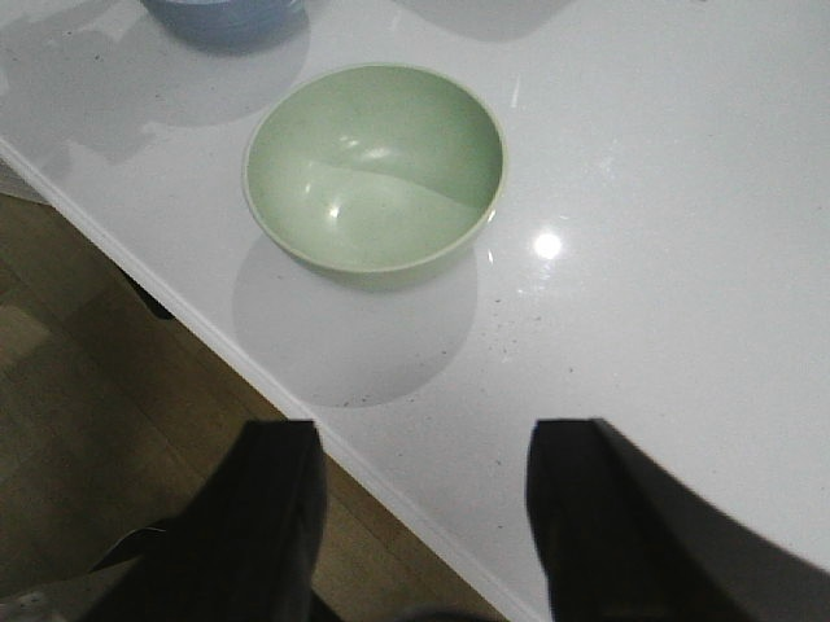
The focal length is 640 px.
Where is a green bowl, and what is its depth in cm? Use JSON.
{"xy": [376, 165], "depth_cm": 37.0}
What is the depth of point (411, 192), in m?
0.368
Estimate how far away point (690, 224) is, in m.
0.365
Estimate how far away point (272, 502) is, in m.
0.087
